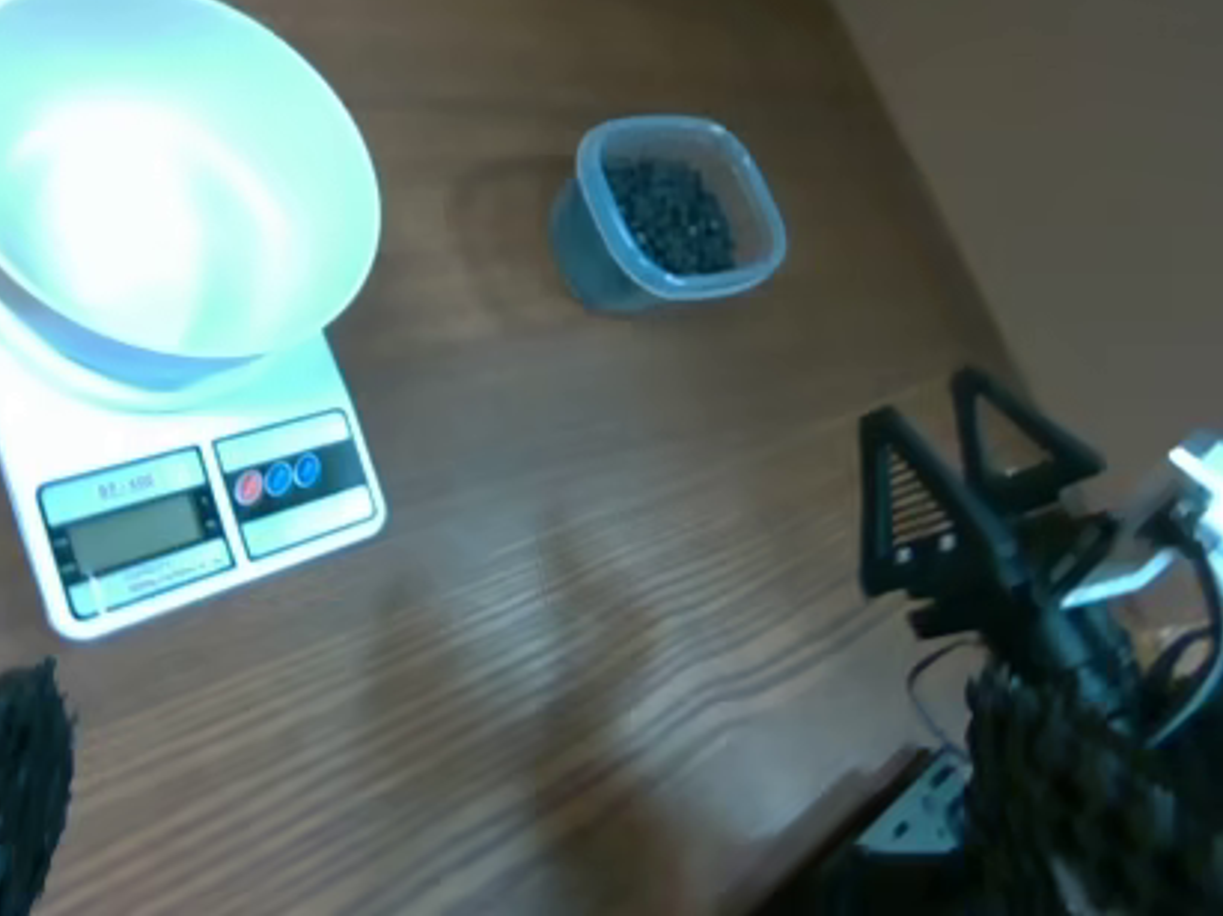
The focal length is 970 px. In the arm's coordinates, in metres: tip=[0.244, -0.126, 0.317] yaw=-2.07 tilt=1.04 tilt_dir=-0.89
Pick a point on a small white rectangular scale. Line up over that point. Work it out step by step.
Small white rectangular scale: pixel (215, 489)
Spot straight below the gripper: (22, 820)
Offset right in the picture ≈ 0.044 m
Offset up in the picture ≈ 0.132 m
Picture right, in the arm's axes = (cos(yaw), sin(yaw)) = (cos(-2.07), sin(-2.07)) = (-0.479, -0.878)
Picture up, in the arm's axes = (-sin(yaw), cos(yaw)) = (0.878, -0.479)
Move = offset right · picture right + offset up · picture up = 0.044 · (-0.479, -0.878) + 0.132 · (0.878, -0.479) = (0.095, -0.102) m
Target = tip + move = (0.244, -0.126) + (0.095, -0.102) = (0.339, -0.228) m
Distance to move = √(0.095² + (-0.102)²) = 0.139 m
Already lined up (within 0.02 m)? 0.139 ≥ 0.02, so no
